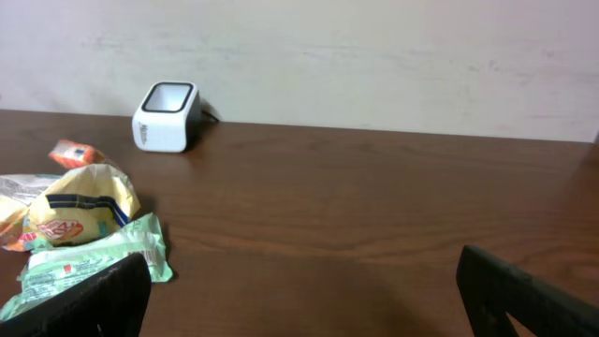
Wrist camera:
- distance from camera to the green packet at <59, 267>: 25.6 cm
- the green packet at <59, 267> offset from gripper (L/R): 20.3 cm to the left
